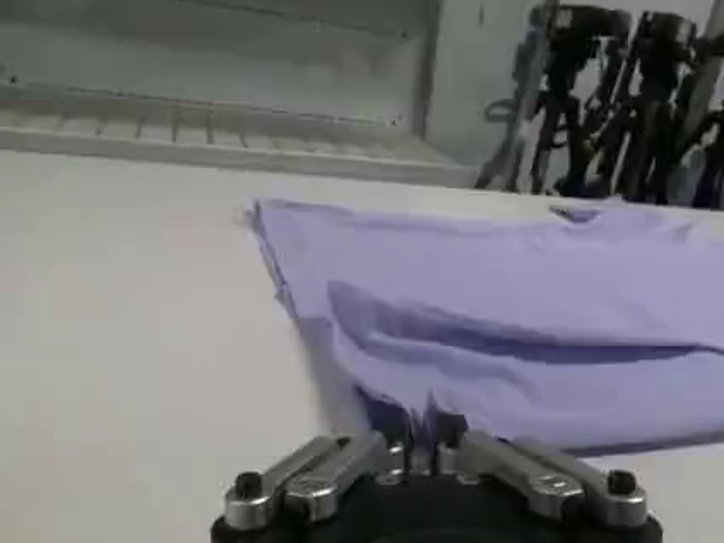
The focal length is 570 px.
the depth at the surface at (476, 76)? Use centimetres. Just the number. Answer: 135.4
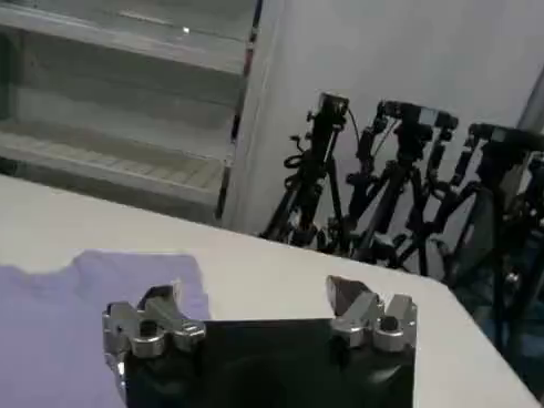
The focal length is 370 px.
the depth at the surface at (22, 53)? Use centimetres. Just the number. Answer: 130.1
